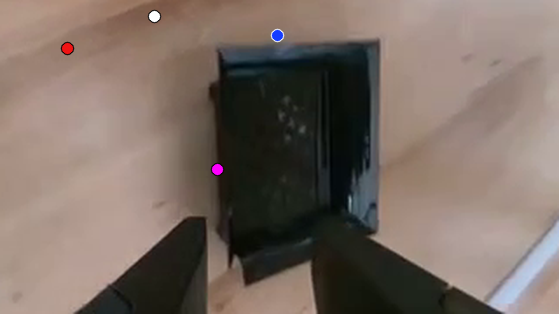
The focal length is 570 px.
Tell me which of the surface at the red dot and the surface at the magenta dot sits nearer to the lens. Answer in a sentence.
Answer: The surface at the red dot is closest.
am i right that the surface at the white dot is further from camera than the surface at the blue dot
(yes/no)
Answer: No
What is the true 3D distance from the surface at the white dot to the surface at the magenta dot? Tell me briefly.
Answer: Roughly 4.5 centimetres in a straight line.
